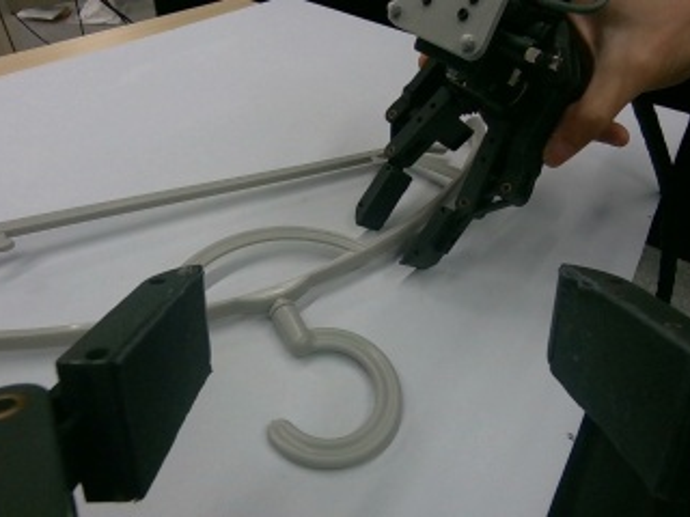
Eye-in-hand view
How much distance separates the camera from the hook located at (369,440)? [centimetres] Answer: 19.4cm.
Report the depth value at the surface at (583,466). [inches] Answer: I'd estimate 7.8in.
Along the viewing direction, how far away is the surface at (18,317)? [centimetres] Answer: Maybe 22.3cm.
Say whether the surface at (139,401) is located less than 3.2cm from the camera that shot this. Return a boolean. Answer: False
